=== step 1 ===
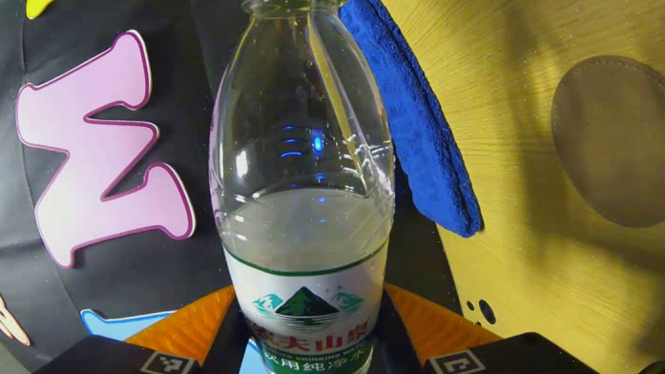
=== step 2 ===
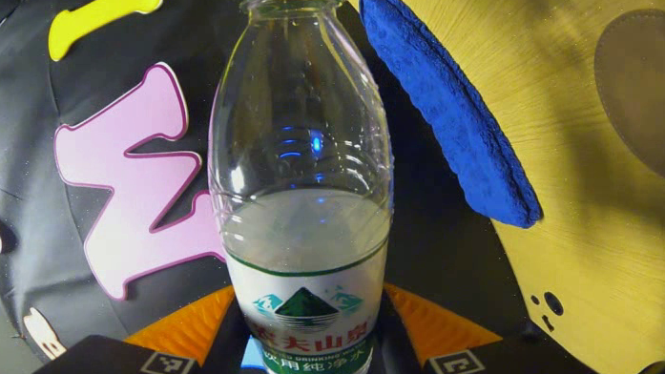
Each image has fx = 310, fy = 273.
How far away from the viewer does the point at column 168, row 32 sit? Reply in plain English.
In this image, the depth of the point at column 168, row 32 is roughly 40.6 cm.
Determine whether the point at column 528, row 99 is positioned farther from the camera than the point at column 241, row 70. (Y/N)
Y
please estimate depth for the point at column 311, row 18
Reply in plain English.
The camera sees the point at column 311, row 18 at a depth of 7.9 cm.
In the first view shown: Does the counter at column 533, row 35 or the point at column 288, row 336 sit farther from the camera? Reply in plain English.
When the counter at column 533, row 35 and the point at column 288, row 336 are compared by camera distance, the farther is the counter at column 533, row 35.
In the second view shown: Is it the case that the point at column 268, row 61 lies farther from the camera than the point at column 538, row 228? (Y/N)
N
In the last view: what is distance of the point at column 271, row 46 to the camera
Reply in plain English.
The distance from the camera to the point at column 271, row 46 is 7.8 cm.
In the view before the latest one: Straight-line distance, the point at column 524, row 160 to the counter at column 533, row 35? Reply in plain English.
A string stretched from the point at column 524, row 160 to the counter at column 533, row 35 would measure 11.5 cm.
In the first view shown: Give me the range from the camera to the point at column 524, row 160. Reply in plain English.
The estimated depth of the point at column 524, row 160 from the camera is 21.3 cm.
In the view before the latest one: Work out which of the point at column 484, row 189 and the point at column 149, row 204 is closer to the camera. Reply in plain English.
Weighing the point at column 484, row 189 against the point at column 149, row 204 for camera distance, the nearer is the point at column 484, row 189.
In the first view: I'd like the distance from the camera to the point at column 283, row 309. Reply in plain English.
Relative to the camera, the point at column 283, row 309 sits at a depth of 9.8 cm.
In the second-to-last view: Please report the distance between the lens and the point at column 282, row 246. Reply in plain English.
The image puts the point at column 282, row 246 at a depth of 9.0 cm.
